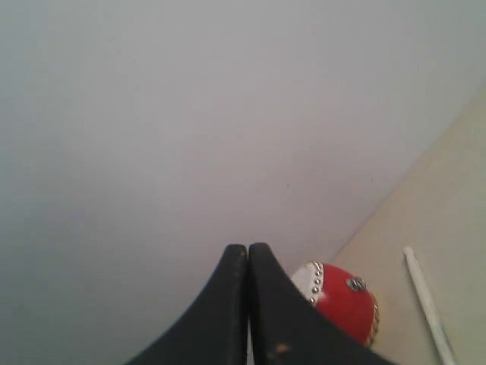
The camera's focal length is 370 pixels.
Query: To carry the drumstick over to the drum, should the arm head toward the left side of the frame?
Result: Yes
Query: Placing a thin print of this photo face up on a lightbox and looking down, which side would the drumstick appear on: left or right?
Result: Right
Query: If this photo were rotated 180 degrees, would the drum end up right of centre?
Result: No
